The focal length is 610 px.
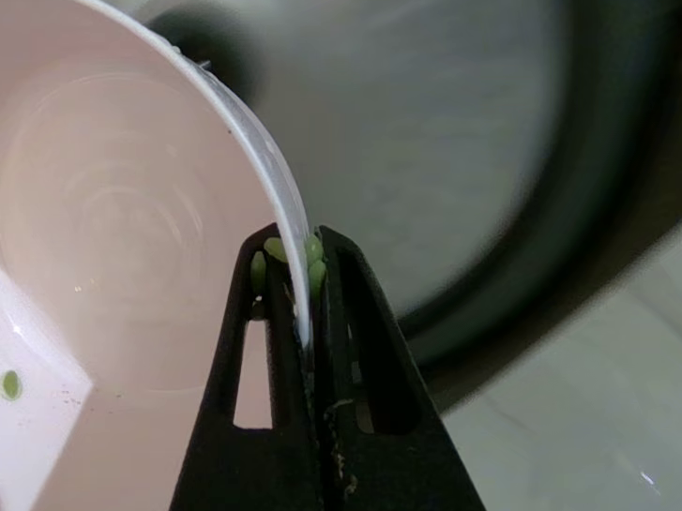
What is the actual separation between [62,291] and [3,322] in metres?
0.021

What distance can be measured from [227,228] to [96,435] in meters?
0.074

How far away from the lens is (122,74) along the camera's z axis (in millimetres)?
146

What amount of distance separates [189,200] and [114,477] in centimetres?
8.0

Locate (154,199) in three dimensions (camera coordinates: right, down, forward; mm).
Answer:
(-51, -16, 160)

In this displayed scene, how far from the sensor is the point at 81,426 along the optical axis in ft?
0.557

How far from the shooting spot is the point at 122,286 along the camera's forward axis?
170mm

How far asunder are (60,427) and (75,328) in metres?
0.030

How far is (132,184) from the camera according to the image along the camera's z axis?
159 mm

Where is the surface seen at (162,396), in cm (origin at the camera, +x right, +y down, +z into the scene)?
(-5.3, 4.2, 17.4)

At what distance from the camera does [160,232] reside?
0.164 metres

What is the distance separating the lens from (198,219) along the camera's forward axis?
0.527 ft

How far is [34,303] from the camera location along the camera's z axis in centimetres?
17.2

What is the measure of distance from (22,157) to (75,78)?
0.029m

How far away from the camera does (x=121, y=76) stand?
0.481ft

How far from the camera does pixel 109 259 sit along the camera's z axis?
6.61 inches

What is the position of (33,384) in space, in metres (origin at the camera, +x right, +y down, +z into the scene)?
(-0.092, 0.039, 0.169)
